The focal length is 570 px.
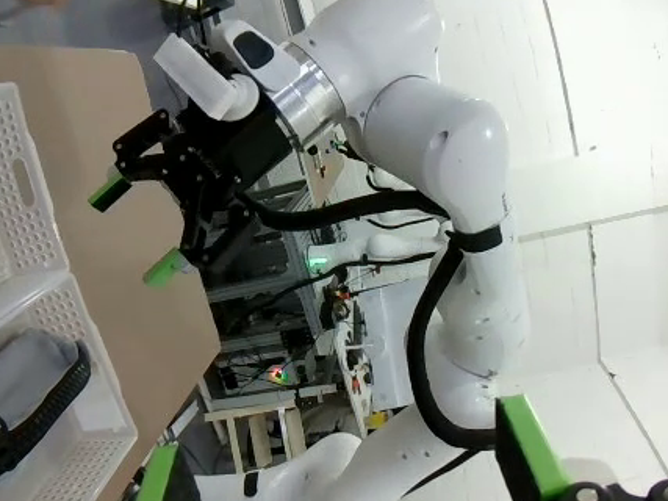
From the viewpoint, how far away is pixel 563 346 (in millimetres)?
4326

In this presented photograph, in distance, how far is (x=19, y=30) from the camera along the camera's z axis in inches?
72.24

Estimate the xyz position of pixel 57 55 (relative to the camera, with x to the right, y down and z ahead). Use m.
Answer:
(-0.392, -0.280, 0.712)

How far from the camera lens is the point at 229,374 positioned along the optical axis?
306.2cm

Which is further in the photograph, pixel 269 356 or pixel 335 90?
pixel 269 356

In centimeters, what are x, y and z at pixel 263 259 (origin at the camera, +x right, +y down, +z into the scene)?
(-34.3, 4.1, 275.6)

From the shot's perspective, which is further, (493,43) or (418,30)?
(493,43)

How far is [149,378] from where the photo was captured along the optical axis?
32.13 inches

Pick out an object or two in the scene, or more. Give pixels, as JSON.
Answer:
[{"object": "pouch", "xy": [5, 410]}]

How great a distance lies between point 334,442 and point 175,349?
0.315 m

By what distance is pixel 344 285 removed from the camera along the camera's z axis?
9.437ft

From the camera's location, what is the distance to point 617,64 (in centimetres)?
363.0

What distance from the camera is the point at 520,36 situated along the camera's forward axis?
12.170 ft

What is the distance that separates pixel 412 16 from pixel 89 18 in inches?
97.23

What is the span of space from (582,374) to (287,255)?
113.42 inches

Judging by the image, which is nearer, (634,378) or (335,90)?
(335,90)

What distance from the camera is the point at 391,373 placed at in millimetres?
2683

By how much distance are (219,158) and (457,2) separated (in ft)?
12.507
